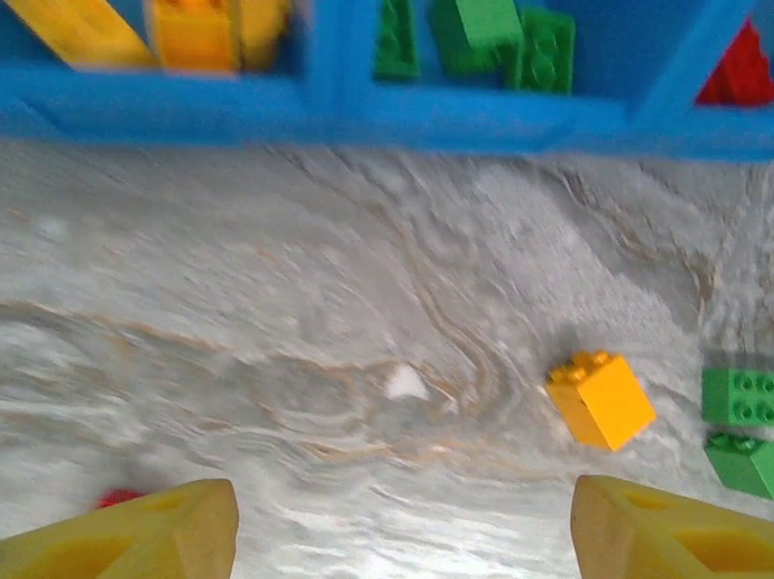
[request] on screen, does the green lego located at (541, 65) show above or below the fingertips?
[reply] In the image, the green lego located at (541, 65) is above the fingertips.
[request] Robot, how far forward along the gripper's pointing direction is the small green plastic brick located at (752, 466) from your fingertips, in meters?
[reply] Estimated 0.145 meters.
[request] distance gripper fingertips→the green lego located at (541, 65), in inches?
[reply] It's 10.1 inches.
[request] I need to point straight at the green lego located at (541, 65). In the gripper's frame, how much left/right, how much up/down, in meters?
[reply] It's 0.073 meters right and 0.074 meters up in the gripper's frame.
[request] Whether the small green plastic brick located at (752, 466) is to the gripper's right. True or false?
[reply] true
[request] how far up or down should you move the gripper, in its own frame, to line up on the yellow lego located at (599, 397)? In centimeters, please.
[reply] Move 7.5 centimeters down.
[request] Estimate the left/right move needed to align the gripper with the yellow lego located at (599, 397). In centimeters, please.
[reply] From here, 9.9 centimeters right.
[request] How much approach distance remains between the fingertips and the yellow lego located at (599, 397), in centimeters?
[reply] 14.4 centimeters more.
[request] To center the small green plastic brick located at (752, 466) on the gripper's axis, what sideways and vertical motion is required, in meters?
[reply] You'd move 0.190 meters right and 0.121 meters down.
